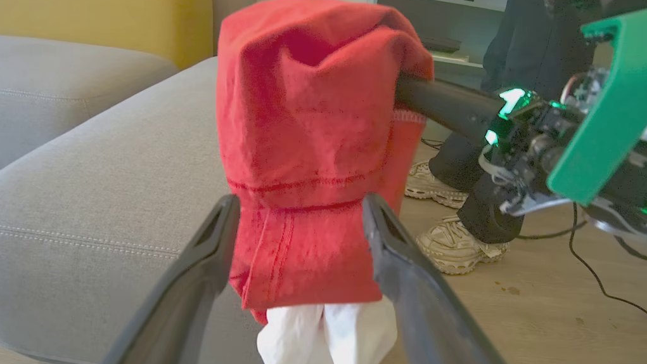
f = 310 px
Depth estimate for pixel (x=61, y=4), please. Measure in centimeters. Maybe 100.0 cm.
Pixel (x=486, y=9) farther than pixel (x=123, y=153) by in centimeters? Approximately 89.5 cm.
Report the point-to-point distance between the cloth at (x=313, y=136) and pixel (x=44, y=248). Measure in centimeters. That's roughly 38.7 cm.
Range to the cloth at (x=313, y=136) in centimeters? It's about 15.9 cm away.
